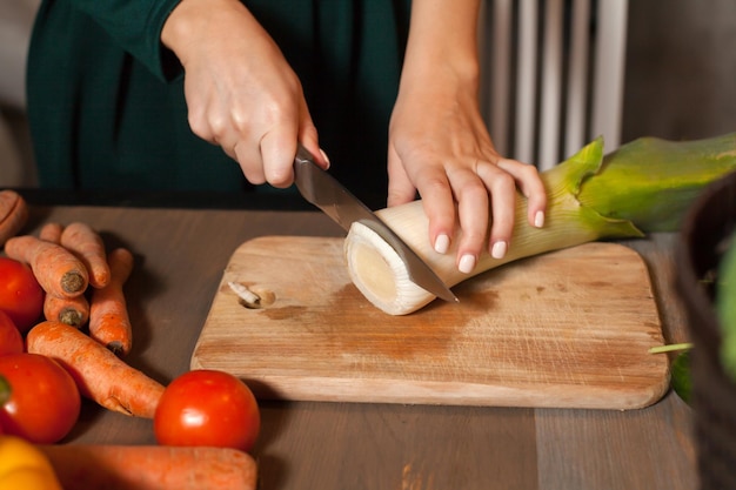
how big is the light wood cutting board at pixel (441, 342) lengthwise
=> Approximately 30.9 cm.
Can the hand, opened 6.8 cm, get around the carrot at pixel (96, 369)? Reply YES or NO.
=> YES
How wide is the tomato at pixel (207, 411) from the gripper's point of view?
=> It's about 6.2 cm across.
